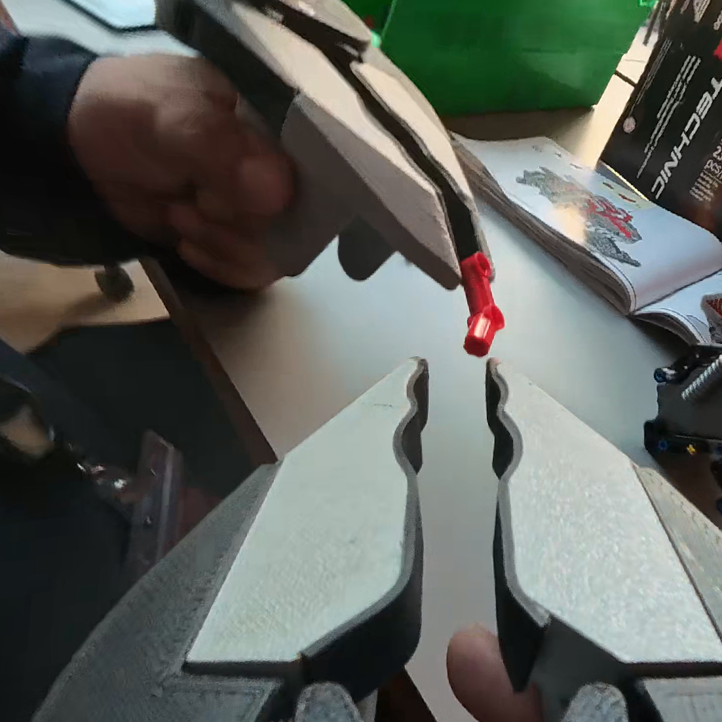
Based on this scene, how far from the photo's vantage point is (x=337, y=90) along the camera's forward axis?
0.167 meters

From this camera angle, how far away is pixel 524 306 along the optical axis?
0.970ft

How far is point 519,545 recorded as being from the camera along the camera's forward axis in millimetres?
74

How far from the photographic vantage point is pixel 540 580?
68 mm

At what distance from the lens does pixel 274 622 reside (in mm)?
68

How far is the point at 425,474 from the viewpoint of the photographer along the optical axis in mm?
209

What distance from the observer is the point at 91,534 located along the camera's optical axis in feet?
0.644

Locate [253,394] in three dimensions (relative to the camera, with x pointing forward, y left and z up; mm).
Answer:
(229, 41, -16)

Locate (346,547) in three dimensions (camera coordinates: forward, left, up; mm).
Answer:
(78, 1, -28)

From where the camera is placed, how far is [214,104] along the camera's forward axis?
194 mm

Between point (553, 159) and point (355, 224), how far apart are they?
28.7cm

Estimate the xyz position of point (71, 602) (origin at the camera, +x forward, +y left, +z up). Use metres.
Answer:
(0.176, 0.086, -0.076)

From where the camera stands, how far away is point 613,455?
0.089 meters
